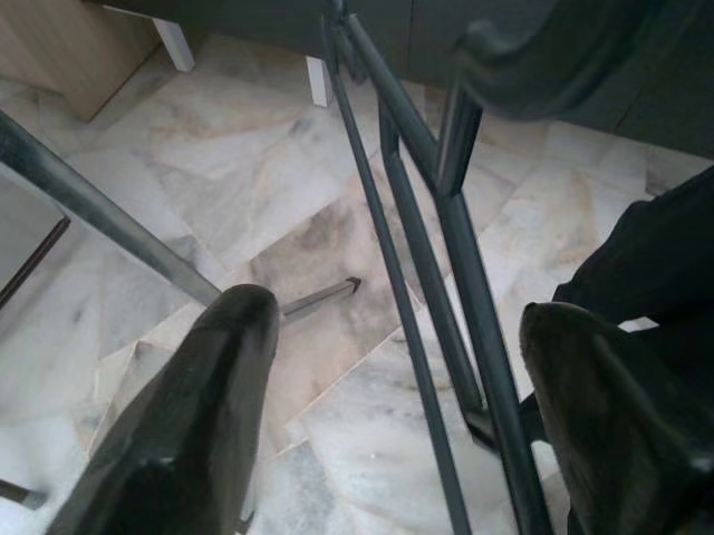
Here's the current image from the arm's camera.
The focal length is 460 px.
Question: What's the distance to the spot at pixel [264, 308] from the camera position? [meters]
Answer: About 0.093 m

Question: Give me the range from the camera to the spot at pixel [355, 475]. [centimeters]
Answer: About 74.8 cm

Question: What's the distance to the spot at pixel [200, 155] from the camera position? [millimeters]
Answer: About 1050 mm

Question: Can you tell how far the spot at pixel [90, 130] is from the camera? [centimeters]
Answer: About 109.6 cm

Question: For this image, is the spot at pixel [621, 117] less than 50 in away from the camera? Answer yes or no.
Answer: Yes

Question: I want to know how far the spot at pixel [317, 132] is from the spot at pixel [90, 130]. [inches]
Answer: About 21.9 in

